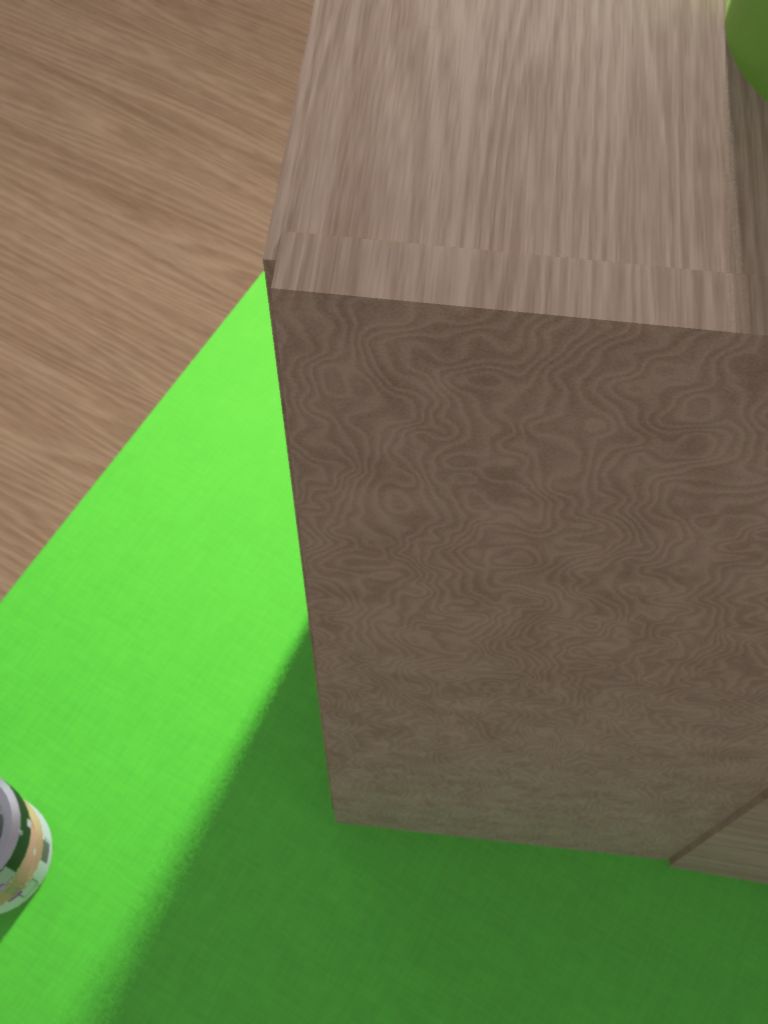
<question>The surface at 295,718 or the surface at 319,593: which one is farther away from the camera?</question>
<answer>the surface at 295,718</answer>
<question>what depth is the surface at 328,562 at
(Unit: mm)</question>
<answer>408 mm</answer>
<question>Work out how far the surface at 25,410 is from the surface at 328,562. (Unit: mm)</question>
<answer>1480 mm</answer>
